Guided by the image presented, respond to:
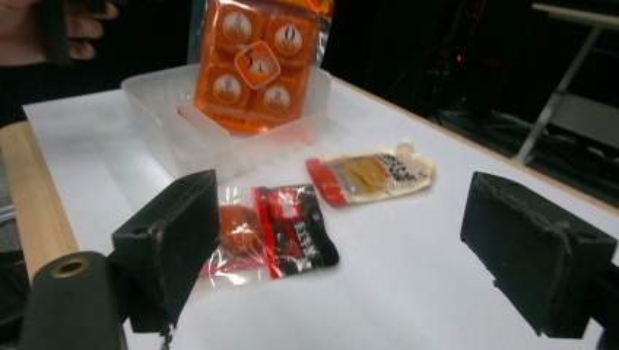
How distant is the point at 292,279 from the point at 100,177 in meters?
0.26

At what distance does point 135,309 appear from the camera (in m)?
0.07

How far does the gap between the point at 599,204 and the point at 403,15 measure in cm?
128.4

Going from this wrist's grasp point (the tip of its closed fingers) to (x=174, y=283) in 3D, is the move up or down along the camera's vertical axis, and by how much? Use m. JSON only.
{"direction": "down", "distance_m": 0.017}

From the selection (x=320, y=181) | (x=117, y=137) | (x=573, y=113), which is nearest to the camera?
(x=320, y=181)

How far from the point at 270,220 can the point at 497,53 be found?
80.76 inches

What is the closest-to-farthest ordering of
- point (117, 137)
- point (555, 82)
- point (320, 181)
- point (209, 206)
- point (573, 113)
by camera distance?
point (209, 206) → point (320, 181) → point (117, 137) → point (573, 113) → point (555, 82)

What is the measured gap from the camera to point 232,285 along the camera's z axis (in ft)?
0.89

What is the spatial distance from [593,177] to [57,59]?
2.08m

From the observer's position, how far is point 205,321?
246 mm

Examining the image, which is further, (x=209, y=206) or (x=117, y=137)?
(x=117, y=137)

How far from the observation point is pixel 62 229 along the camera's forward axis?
1.076ft

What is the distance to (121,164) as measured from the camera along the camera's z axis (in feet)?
1.28

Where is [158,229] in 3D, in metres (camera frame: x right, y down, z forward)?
(-0.030, 0.011, 0.063)

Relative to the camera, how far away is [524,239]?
0.07 meters

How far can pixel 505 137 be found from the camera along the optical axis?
1804 millimetres

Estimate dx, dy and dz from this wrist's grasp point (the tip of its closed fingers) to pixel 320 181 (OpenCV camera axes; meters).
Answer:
(0.005, 0.002, 0.254)

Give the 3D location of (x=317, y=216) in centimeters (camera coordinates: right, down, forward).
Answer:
(0.9, 4.4, 32.9)

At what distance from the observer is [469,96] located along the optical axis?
205.3cm

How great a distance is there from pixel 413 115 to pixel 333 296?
1.312ft

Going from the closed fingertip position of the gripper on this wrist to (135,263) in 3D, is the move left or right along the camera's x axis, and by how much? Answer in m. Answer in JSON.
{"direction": "left", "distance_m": 0.043}

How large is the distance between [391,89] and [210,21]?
4.524 feet

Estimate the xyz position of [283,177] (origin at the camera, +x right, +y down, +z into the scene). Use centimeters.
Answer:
(-3.1, 0.3, 39.5)

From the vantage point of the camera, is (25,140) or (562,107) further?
(562,107)

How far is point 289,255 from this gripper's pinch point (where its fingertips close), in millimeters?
190

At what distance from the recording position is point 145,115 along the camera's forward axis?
1.109 feet

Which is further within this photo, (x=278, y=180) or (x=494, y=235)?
(x=278, y=180)
